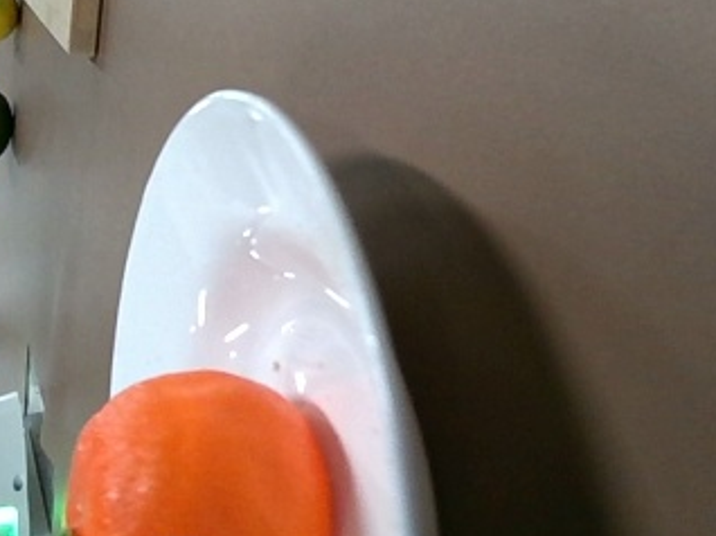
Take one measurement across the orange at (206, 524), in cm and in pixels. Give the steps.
Actual size ≈ 6.1 cm
Edge pixels: (65, 519), (330, 529)
Apparent size = √((330 - 65)² + (529 - 519)²) = 265 px
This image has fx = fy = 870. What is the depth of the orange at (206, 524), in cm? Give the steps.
Depth = focal length · actual size / apparent size = 870 · 6.1 / 265 = 20.0 cm
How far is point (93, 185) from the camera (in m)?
0.527
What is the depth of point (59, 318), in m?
0.630
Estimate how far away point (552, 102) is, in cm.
15.7
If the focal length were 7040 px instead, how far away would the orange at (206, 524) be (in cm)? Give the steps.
Depth = focal length · actual size / apparent size = 7040 · 6.1 / 265 = 162.1 cm
